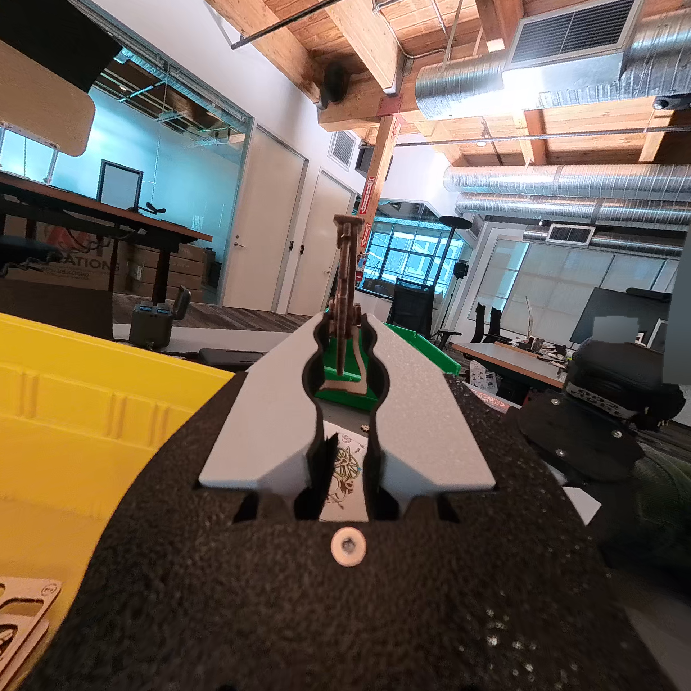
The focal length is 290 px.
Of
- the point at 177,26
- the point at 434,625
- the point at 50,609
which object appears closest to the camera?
the point at 434,625

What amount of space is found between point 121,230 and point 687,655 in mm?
1815

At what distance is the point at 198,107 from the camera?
3.18 m

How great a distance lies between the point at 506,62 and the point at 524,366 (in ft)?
7.25

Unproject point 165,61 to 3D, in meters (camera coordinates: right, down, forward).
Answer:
(-1.778, -2.809, 2.862)

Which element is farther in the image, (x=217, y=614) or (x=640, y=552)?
(x=640, y=552)

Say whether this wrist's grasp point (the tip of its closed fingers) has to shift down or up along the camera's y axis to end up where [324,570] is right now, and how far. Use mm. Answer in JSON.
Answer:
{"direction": "down", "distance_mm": 52}

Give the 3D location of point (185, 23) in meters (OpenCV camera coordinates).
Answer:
(-1.560, -3.140, 2.828)

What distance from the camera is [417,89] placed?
103.87 inches

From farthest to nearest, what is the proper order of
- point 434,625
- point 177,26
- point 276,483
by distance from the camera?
1. point 177,26
2. point 276,483
3. point 434,625

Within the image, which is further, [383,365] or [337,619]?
[383,365]

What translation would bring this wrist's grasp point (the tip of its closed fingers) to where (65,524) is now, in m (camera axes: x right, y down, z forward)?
(-0.154, 0.113, 0.007)

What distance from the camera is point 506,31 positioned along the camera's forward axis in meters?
2.37

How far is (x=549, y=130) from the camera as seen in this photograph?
389.0 cm

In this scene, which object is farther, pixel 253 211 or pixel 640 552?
pixel 253 211

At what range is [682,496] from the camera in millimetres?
258

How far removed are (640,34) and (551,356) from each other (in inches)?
87.78

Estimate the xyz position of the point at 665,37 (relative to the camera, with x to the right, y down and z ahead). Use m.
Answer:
(1.883, -1.809, 1.703)

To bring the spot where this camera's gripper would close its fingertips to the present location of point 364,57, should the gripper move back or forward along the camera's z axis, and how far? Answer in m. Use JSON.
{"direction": "forward", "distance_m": 2.838}

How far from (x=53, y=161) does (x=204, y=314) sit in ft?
8.26

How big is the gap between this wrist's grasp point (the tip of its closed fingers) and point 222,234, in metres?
4.34

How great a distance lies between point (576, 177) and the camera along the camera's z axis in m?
3.80

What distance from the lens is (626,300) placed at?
451.0 cm

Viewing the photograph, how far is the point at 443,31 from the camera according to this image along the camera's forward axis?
2907mm

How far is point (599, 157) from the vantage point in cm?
415.1

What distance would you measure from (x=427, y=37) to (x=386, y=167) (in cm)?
121.0

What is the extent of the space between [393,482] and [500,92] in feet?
10.89
